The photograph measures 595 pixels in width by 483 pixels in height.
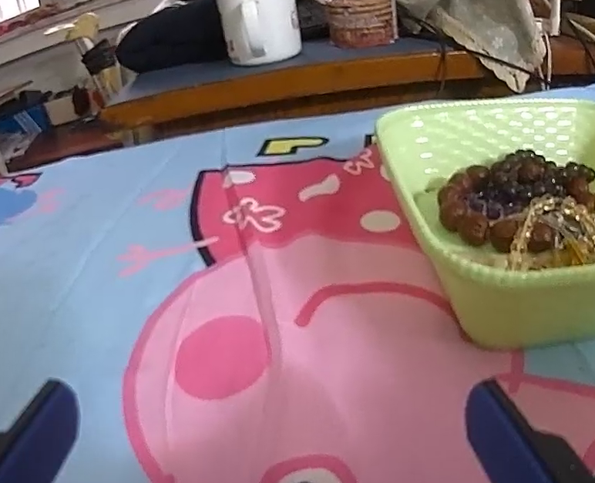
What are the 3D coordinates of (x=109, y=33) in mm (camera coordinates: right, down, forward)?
(-737, -839, 1658)

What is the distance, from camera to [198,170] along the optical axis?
0.374 metres

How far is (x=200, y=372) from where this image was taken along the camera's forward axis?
19.4 centimetres

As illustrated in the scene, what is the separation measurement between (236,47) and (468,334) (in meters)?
0.422

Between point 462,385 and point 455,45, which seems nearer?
point 462,385

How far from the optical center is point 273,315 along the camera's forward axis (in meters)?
0.218

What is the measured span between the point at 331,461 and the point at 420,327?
7.4 cm

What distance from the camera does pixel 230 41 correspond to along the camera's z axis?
496 millimetres

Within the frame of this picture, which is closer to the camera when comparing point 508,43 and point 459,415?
point 459,415

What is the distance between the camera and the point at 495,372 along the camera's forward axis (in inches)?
6.73

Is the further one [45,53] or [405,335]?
[45,53]

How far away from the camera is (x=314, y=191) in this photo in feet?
1.019

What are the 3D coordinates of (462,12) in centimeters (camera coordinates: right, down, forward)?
(18.7, -25.8, 46.8)

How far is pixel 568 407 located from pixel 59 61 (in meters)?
2.062

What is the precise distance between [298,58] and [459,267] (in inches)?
16.49

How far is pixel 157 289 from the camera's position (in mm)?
246

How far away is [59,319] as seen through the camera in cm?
23.4

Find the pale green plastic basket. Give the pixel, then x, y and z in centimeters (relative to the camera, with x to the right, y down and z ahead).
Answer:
(594,303), at (11.2, 2.2, 15.3)

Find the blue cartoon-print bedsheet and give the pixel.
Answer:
[31,251]
